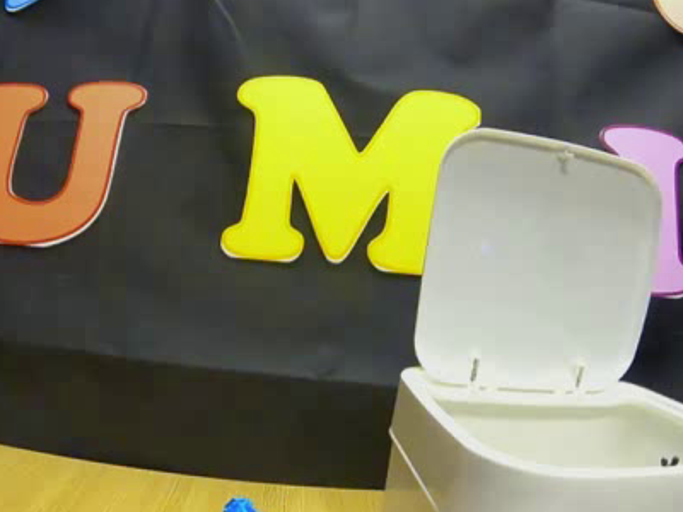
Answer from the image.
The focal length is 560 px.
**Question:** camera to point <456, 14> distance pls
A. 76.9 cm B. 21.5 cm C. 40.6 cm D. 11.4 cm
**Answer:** A

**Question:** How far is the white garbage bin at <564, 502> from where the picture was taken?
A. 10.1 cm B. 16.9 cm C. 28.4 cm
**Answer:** B

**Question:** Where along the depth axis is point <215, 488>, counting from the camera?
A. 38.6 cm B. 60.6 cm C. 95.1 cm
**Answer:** B

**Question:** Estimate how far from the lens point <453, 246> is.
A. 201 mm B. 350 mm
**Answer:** B

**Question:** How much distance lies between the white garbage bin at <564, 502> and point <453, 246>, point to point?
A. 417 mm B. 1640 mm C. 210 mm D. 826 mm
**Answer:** C

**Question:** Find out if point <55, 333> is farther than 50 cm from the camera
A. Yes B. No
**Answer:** A

